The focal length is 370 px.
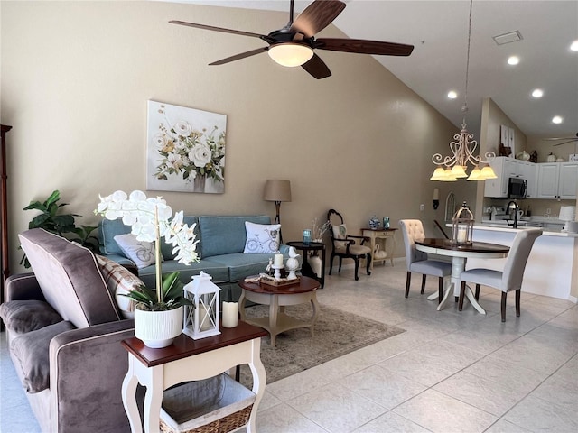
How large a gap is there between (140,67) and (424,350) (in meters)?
4.04

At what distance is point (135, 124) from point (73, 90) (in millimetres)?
655

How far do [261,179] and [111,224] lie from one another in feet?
6.94

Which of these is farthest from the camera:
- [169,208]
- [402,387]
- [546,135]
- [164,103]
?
[546,135]

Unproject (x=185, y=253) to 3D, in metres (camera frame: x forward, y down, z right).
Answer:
(1.58, 0.15, -0.44)

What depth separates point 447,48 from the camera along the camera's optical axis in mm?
5781

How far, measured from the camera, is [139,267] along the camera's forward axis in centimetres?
349

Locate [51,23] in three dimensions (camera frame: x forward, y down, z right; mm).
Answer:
(3553, -1838, -2260)

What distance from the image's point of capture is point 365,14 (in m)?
5.35

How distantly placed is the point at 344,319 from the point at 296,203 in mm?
2316

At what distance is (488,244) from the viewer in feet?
14.5

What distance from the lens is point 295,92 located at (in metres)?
5.53

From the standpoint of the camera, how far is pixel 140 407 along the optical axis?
1756mm

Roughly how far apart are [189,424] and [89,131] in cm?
331

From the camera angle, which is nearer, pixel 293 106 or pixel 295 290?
pixel 295 290

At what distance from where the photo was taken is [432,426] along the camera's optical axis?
2.07 metres

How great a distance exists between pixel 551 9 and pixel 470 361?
4419 mm

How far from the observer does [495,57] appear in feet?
18.7

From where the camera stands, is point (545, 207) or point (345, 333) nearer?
point (345, 333)

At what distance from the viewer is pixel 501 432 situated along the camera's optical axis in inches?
79.8

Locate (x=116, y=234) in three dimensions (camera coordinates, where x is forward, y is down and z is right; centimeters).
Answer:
(378, 18, -174)

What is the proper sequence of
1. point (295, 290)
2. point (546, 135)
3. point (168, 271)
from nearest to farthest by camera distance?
point (295, 290)
point (168, 271)
point (546, 135)

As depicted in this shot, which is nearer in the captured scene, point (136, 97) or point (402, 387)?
point (402, 387)
